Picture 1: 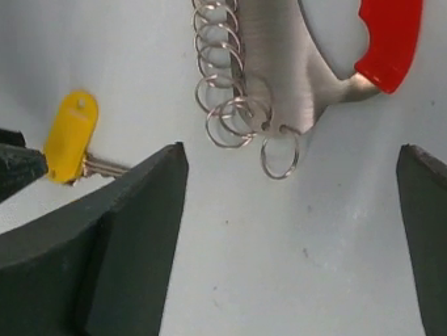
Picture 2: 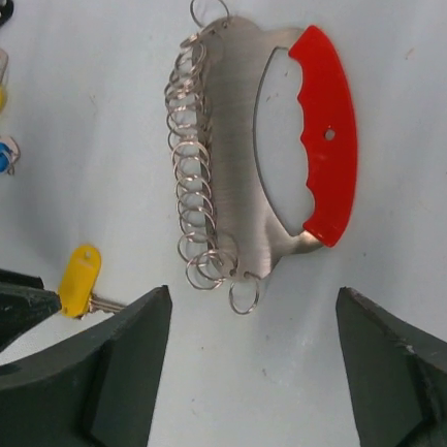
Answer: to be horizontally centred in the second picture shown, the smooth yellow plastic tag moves right.
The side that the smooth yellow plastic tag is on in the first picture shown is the left.
